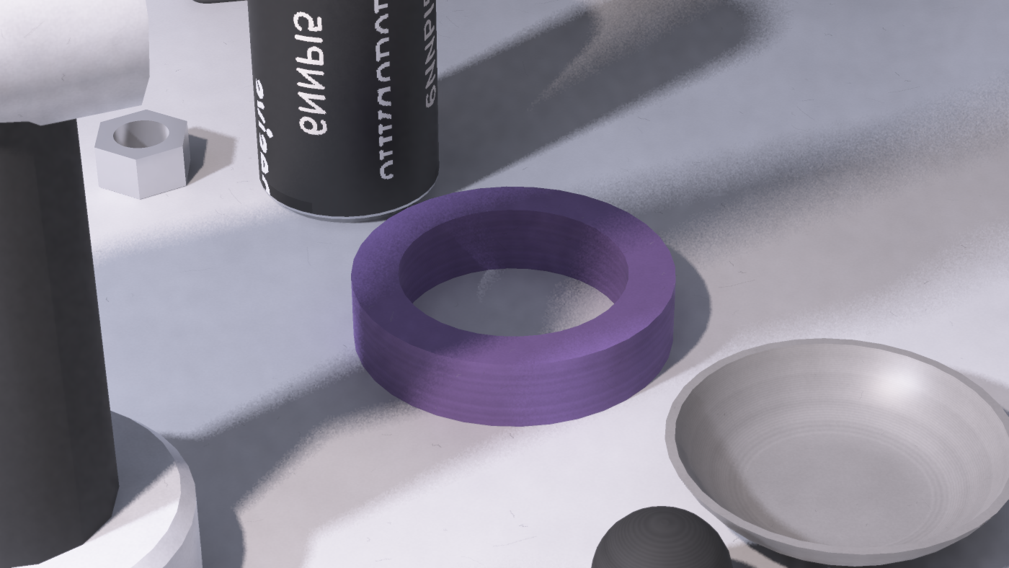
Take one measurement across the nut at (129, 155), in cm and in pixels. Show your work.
Physical size ≈ 3.4 cm
Endpoints: (96, 159), (188, 149)
Apparent size = √((188 − 96)² + (159 − 149)²) = 93 px
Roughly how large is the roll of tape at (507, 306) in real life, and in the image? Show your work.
Physical size ≈ 10.4 cm
Endpoints: (352, 306), (674, 306)
Apparent size = 674 − 352 = 322 px
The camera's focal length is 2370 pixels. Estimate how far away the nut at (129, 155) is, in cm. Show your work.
Depth = focal length × physical size / apparent size = 2370 × 3.4 / 93 = 86.6 cm
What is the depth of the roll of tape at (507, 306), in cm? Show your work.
Depth = focal length × physical size / apparent size = 2370 × 10.4 / 322 = 76.5 cm
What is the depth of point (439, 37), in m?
0.969
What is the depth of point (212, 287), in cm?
81.6
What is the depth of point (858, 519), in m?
0.704
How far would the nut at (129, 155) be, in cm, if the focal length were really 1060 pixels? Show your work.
Depth = focal length × physical size / apparent size = 1060 × 3.4 / 93 = 38.8 cm
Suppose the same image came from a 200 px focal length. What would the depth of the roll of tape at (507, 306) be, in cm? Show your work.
Depth = focal length × physical size / apparent size = 200 × 10.4 / 322 = 6.5 cm
